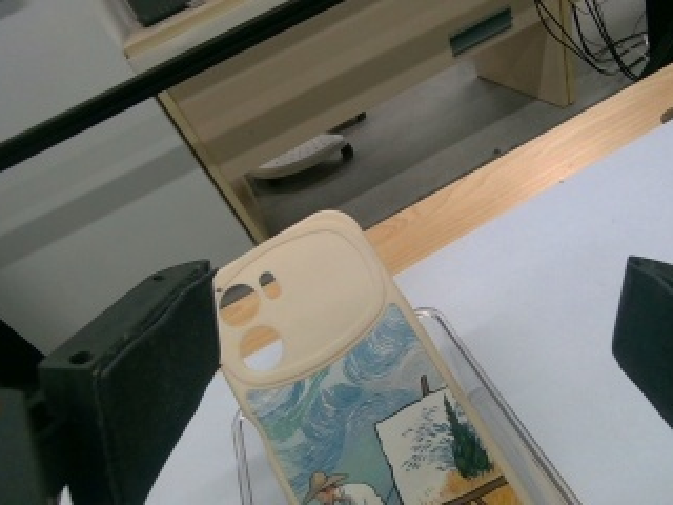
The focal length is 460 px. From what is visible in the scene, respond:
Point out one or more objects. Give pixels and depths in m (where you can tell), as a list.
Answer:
- clear slotted rack [495, 419]
- cream phone case [333, 348]: 0.189 m

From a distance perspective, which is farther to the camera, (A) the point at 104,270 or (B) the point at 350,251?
(A) the point at 104,270

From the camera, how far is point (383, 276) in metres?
0.194

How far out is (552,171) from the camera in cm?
38.5

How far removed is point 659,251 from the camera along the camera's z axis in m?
0.259

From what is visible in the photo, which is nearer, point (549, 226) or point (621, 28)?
point (549, 226)

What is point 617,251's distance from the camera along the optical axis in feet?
0.889

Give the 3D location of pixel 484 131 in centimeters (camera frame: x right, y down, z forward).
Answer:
(55.1, -44.8, 165.2)

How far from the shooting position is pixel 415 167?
1660mm

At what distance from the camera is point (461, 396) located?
0.596 ft

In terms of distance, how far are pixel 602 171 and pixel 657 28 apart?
4.156 ft

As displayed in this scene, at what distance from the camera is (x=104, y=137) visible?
46.86 inches

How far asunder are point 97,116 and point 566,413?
93.7cm

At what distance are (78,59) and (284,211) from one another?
34.28 inches

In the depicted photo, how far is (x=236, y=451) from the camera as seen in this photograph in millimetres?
278

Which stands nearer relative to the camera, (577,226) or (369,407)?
(369,407)

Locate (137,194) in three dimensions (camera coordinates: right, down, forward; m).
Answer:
(-0.539, -0.158, 1.283)

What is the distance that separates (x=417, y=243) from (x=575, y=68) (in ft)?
4.919
